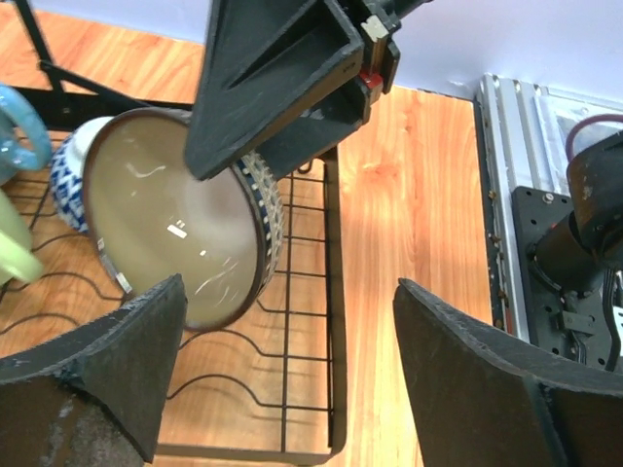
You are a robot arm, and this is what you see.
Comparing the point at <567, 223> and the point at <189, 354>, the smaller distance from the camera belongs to the point at <189, 354>.
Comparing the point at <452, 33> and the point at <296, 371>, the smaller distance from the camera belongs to the point at <296, 371>.
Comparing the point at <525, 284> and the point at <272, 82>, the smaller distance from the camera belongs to the point at <272, 82>.
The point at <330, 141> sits 236 millimeters from the camera.
